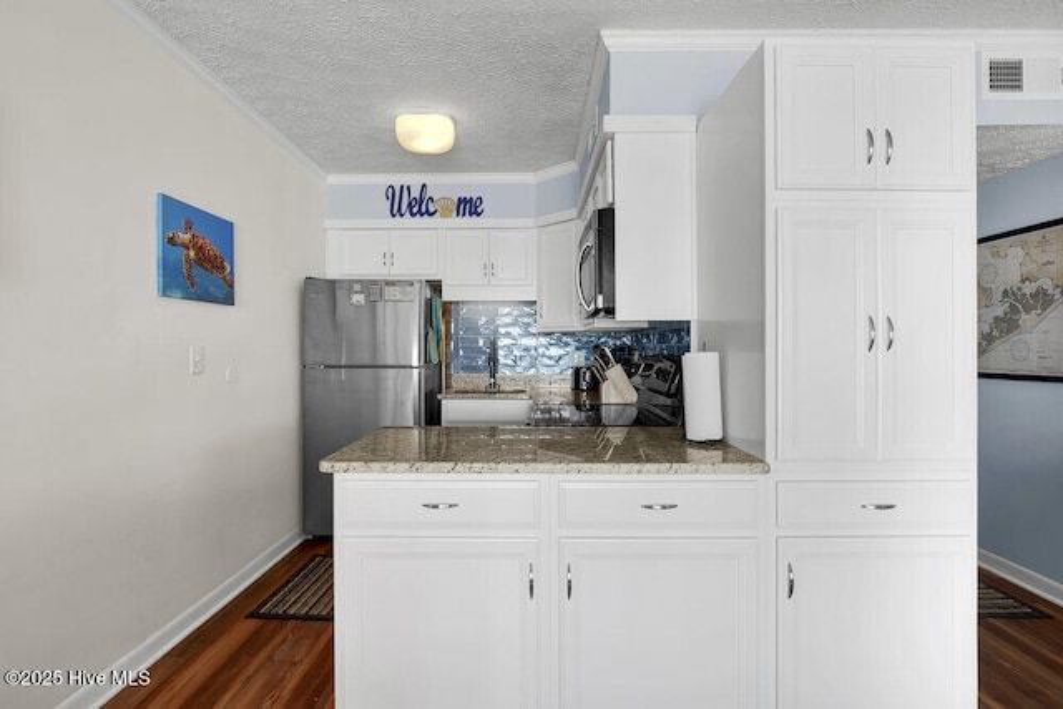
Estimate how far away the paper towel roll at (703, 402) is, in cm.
188.5
